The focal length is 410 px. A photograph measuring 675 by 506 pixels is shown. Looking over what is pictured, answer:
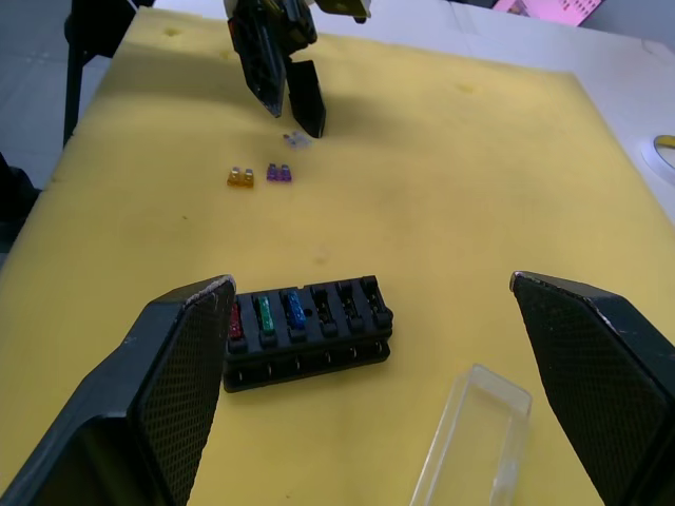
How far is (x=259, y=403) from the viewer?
214 millimetres

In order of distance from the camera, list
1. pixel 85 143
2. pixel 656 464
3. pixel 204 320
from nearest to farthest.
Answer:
1. pixel 656 464
2. pixel 204 320
3. pixel 85 143

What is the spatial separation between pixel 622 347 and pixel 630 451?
16mm

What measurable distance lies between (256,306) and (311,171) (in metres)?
0.15

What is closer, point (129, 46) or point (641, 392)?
point (641, 392)

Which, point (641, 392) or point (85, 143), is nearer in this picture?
point (641, 392)

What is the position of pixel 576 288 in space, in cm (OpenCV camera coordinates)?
(4.8, 0.8, 8.1)

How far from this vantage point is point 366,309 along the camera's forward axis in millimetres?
222

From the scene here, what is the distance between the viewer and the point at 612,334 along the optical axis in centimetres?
6.7

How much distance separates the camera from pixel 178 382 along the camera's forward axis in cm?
6.7

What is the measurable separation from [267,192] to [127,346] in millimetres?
244

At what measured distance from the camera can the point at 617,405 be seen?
6.6 centimetres

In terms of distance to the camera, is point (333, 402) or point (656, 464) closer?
point (656, 464)

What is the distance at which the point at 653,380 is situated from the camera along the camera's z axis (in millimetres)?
59

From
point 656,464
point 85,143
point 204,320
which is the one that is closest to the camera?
point 656,464

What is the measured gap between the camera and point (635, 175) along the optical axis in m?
0.41

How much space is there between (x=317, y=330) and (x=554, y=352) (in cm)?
13.5

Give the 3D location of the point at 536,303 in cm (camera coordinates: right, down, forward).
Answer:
(4.5, 1.2, 9.3)

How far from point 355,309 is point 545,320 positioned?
138 millimetres

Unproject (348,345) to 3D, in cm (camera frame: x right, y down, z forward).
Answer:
(0.5, 5.0, 21.4)

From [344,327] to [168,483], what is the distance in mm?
152

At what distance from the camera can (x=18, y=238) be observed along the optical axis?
245 mm

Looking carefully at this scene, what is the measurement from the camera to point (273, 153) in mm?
326
